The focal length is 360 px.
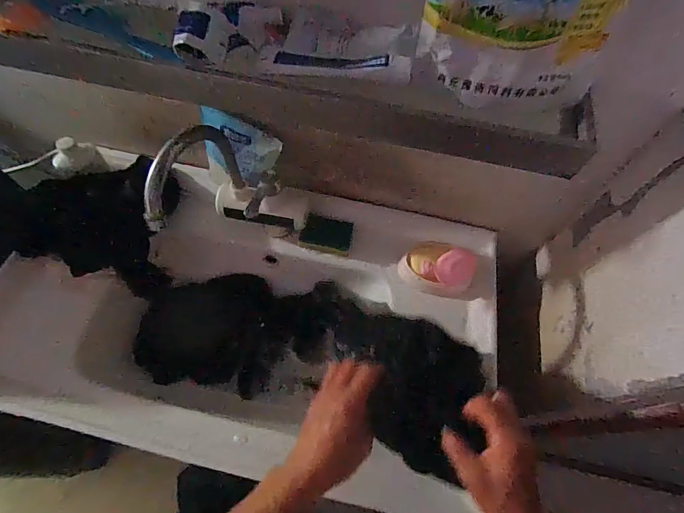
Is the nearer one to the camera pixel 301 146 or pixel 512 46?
pixel 512 46

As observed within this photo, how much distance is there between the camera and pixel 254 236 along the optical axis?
664 mm

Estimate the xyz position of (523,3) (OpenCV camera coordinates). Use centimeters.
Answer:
(14.9, -20.8, 29.5)

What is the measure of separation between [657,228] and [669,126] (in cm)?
12.4

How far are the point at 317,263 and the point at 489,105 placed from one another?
38.7 centimetres

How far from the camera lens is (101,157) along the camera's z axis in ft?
2.030

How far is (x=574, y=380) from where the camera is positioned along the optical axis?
0.486m

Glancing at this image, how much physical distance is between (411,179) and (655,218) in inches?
13.84

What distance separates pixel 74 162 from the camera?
1.940 ft

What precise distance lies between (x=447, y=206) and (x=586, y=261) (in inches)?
9.39

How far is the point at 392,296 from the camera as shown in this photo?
2.003 feet

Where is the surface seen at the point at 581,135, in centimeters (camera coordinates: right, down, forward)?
(24.0, -12.1, 36.0)

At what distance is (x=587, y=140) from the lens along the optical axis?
357mm

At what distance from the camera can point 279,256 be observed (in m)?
0.654

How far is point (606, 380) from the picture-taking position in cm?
43.2

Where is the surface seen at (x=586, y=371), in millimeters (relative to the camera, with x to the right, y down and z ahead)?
(319, 150, 469)

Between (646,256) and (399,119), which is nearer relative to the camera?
(646,256)

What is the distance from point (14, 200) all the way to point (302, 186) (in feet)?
2.122

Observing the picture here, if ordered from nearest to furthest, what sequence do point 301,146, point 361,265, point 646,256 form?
point 646,256
point 301,146
point 361,265

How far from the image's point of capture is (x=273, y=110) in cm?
53.8

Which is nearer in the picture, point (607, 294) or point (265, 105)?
point (607, 294)

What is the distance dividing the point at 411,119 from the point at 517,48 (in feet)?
0.934

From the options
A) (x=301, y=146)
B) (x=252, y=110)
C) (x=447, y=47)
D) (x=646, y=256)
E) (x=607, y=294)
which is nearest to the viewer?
(x=447, y=47)
